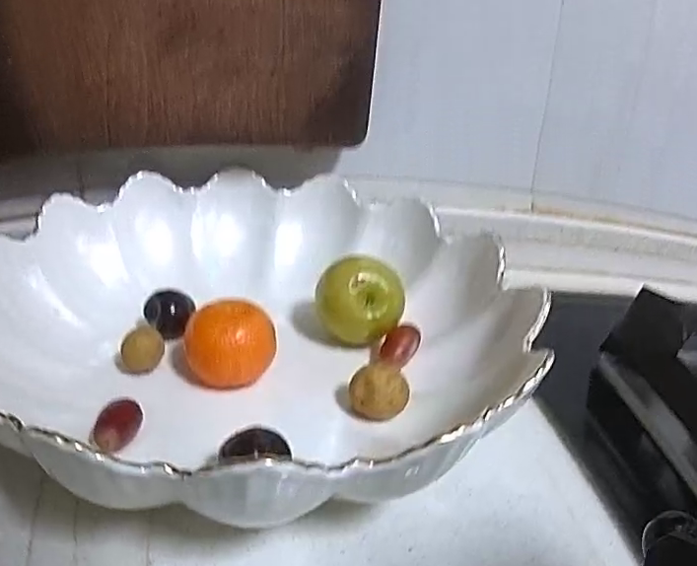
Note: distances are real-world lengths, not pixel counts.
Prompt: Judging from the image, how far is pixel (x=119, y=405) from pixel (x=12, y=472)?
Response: 6.1 centimetres

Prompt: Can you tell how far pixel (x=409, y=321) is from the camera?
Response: 34.7 centimetres

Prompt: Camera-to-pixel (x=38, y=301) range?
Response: 29.6 centimetres

